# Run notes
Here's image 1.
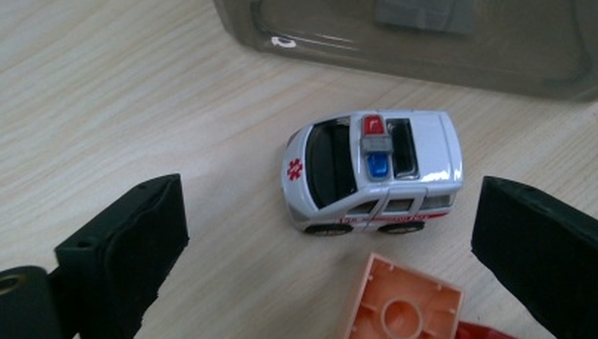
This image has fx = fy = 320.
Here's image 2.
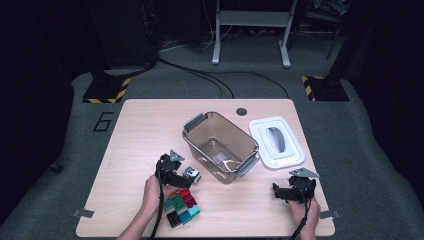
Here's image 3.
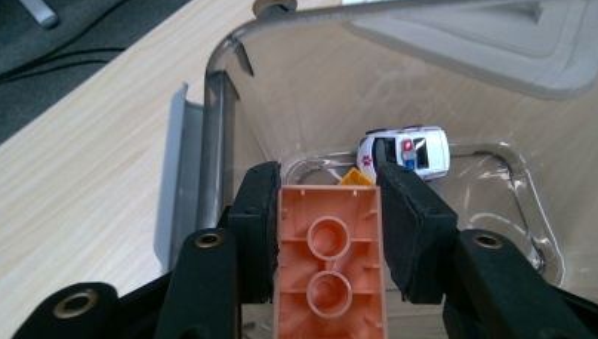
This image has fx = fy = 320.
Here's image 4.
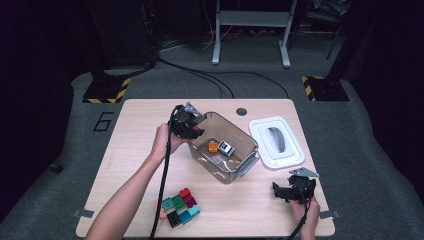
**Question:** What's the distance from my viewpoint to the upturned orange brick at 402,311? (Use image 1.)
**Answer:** 10.1 centimeters.

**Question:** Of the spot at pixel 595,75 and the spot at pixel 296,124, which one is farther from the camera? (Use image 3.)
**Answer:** The spot at pixel 595,75.

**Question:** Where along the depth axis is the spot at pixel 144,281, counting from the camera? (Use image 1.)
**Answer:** 7.1 centimeters.

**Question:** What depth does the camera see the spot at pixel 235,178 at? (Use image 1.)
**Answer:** 13.8 centimeters.

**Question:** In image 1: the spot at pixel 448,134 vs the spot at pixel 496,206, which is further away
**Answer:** The spot at pixel 448,134.

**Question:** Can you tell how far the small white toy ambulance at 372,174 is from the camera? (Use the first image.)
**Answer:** 9.7 centimeters.

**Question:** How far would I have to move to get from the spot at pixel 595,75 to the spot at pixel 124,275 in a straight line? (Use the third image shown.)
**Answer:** 42.5 centimeters.

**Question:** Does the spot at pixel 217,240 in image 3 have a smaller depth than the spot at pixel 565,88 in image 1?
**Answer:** Yes.

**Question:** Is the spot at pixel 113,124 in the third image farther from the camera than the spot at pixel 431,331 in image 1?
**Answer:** Yes.

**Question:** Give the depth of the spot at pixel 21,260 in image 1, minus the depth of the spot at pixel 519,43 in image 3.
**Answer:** -17.0 centimeters.

